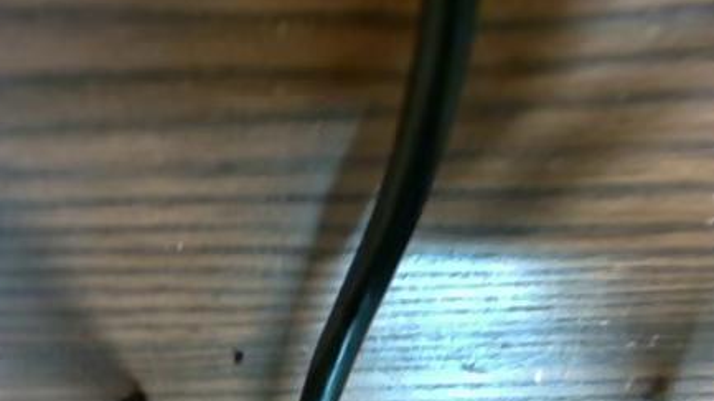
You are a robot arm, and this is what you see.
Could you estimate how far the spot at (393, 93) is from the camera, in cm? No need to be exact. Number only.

6

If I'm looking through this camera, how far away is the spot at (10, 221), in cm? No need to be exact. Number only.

7

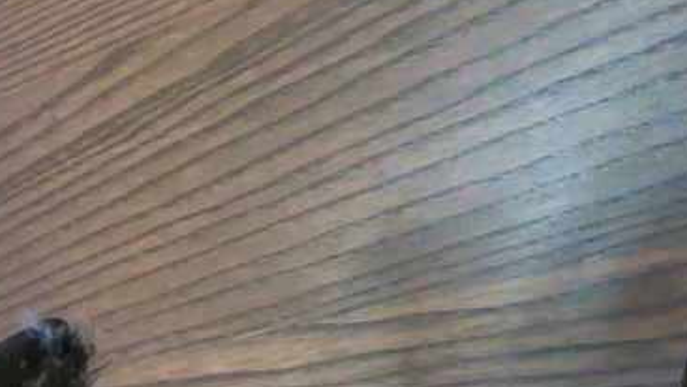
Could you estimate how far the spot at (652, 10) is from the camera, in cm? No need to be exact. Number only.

16

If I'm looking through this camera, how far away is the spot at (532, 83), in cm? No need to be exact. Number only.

18

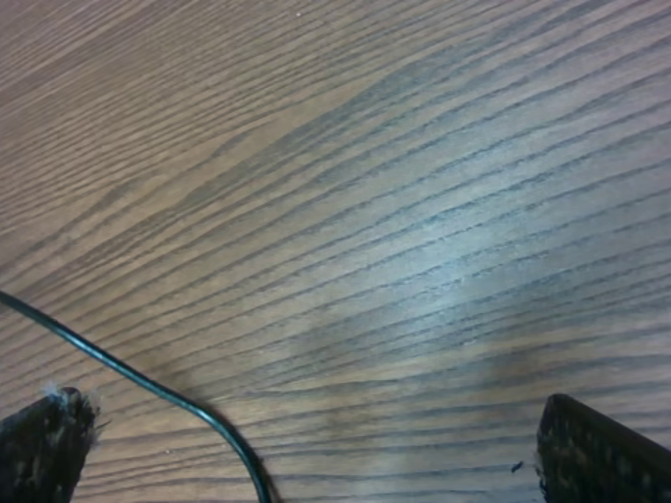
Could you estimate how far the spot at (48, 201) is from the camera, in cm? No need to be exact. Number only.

25

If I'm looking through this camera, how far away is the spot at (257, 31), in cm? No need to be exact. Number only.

22

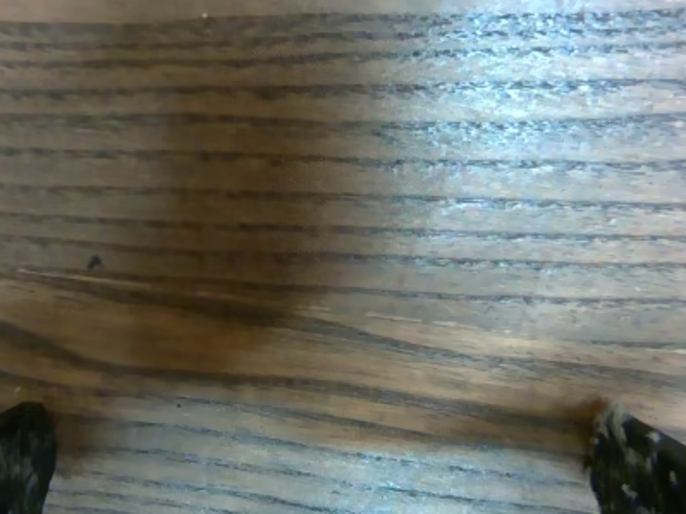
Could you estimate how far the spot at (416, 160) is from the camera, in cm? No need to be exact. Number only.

8

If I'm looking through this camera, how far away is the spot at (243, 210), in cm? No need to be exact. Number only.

9

